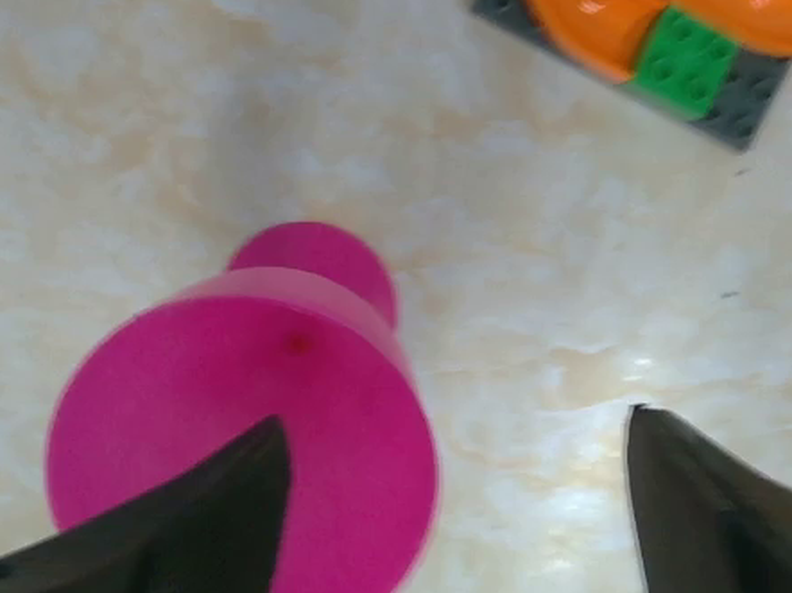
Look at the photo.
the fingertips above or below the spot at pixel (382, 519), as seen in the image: above
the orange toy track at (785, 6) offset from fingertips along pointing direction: 198 millimeters
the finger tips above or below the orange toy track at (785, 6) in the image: below
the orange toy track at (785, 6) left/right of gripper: right
